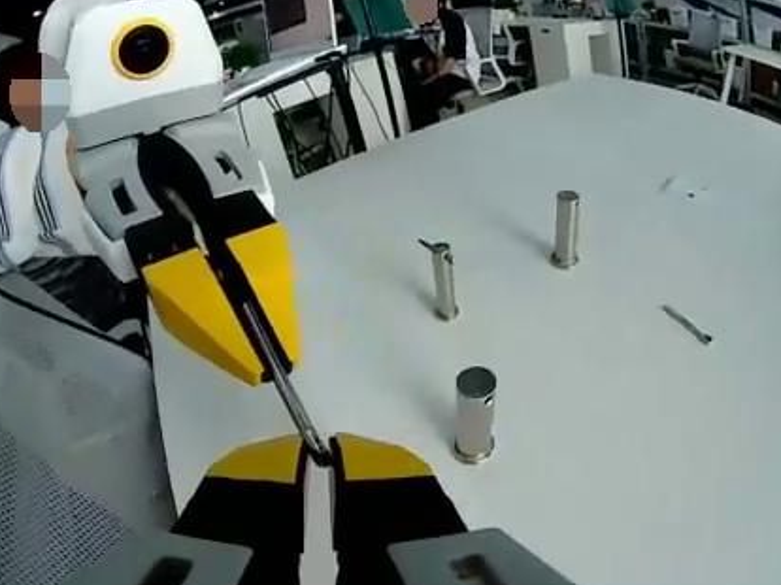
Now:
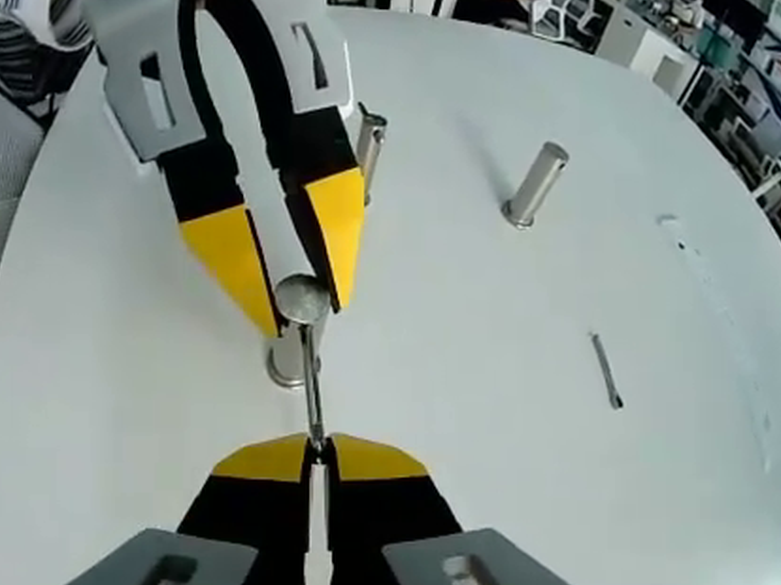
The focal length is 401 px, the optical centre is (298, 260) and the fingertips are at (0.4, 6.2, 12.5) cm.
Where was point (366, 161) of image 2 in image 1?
[445, 279]
